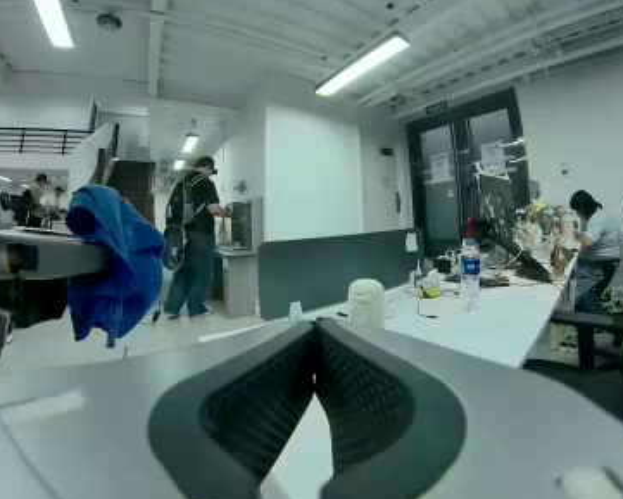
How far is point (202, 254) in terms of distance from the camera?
2840 millimetres

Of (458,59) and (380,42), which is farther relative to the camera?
(458,59)

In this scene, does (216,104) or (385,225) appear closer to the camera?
(216,104)

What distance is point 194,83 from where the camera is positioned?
9.285 ft

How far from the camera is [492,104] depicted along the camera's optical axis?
291.4 cm

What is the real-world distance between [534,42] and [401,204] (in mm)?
2931

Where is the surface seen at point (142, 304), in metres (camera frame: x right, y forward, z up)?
(-0.163, 0.234, -0.059)

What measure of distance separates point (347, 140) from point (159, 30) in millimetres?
2620

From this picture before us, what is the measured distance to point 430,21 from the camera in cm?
159.1

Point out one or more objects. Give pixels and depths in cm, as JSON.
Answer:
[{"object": "blue cloth", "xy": [107, 265], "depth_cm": 18.7}, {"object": "drink container", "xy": [363, 301], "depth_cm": 44.3}]

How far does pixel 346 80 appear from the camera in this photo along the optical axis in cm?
224.8

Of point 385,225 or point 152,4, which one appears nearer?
point 152,4

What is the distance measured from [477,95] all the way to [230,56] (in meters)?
3.551

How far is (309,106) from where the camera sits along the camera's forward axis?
2999 mm

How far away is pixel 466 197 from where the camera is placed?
3.504 m

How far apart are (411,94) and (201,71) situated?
9.307 feet

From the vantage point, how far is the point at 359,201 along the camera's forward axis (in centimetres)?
353.1

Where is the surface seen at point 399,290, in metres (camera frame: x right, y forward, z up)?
(0.370, 1.092, -0.183)
